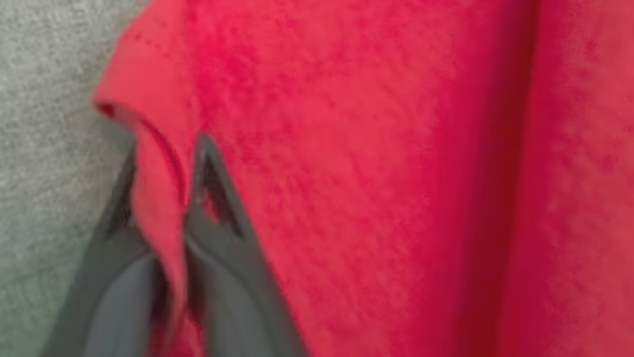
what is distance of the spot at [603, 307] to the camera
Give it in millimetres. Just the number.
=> 102
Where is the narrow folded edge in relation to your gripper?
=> The folded edge is between your two gripper fingers.
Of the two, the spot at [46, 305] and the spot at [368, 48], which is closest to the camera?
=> spot at [46, 305]
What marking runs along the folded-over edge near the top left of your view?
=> a row of small dots, like stitching
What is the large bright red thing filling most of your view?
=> a piece of red cloth
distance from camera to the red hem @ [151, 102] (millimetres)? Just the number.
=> 79
